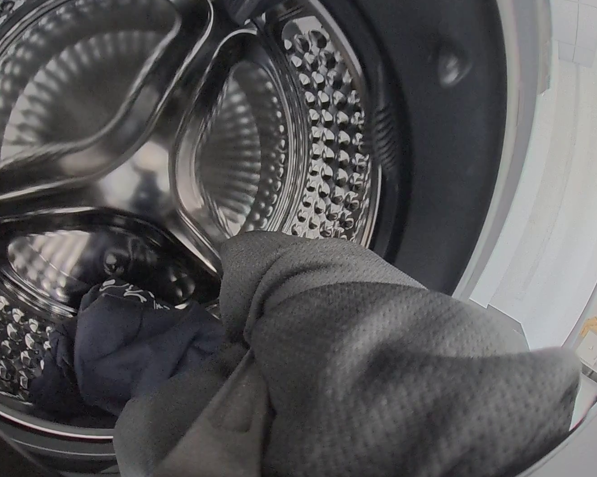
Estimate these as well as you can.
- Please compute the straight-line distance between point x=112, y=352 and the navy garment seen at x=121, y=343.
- 1.3 centimeters.
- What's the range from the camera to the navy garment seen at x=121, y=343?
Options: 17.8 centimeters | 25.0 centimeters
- 17.8 centimeters
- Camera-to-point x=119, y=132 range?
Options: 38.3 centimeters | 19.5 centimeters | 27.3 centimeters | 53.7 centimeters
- 19.5 centimeters
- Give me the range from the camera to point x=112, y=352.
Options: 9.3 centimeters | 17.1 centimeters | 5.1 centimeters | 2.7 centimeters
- 17.1 centimeters
